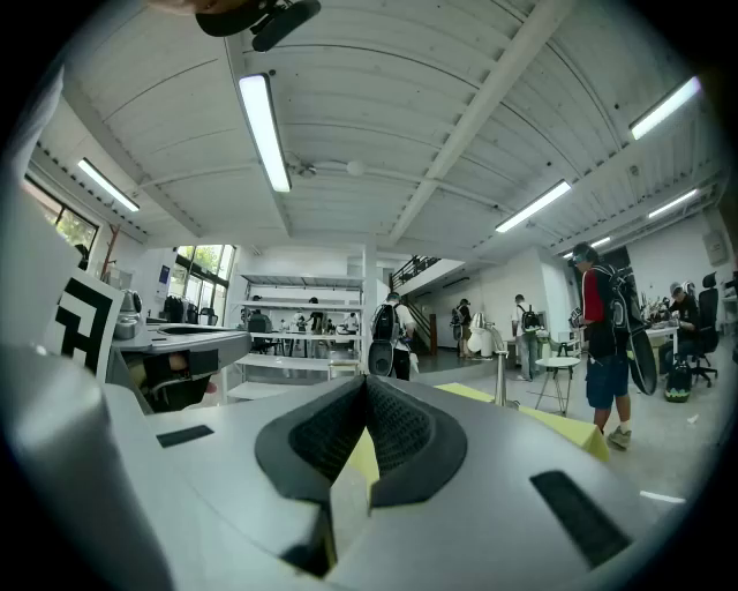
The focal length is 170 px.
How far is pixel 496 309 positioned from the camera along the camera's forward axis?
4.044m

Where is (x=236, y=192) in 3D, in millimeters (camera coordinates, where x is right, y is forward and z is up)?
(-1936, 1953, 1507)

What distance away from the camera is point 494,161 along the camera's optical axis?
1.452 meters

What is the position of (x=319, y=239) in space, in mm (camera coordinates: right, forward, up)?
(-924, 3093, 1041)

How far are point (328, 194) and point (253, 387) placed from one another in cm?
319.5

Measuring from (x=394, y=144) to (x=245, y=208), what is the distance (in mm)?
2468

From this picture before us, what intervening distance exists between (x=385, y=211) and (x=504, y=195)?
182.0 centimetres

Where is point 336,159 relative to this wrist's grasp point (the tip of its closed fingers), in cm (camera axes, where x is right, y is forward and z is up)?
(-37.0, 155.1, 158.5)

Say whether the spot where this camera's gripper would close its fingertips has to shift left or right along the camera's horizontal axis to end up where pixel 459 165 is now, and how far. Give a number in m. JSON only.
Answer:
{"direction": "right", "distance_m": 1.064}

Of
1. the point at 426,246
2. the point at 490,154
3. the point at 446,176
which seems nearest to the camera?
the point at 490,154

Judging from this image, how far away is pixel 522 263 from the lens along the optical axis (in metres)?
3.363

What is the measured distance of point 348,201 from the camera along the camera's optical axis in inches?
92.95

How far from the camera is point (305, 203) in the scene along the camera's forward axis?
2.376 m

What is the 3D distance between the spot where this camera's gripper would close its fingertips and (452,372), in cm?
371.7

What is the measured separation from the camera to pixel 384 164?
67.93 inches

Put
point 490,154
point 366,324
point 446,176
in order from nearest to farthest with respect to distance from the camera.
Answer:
1. point 490,154
2. point 446,176
3. point 366,324

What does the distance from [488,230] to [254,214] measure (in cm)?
426.1

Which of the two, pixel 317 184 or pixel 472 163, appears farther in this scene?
pixel 317 184

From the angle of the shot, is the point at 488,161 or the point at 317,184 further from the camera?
the point at 317,184

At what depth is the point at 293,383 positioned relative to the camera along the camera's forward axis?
270.4cm

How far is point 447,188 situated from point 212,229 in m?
4.342

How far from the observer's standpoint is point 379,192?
2177mm

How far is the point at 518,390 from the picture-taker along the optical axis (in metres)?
2.114

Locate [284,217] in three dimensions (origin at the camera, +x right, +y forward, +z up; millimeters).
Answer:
(-1372, 2500, 1251)

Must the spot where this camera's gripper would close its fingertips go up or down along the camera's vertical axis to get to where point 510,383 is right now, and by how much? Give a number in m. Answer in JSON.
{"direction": "down", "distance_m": 1.590}

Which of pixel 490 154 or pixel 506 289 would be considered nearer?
pixel 490 154

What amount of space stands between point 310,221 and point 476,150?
262.9 centimetres
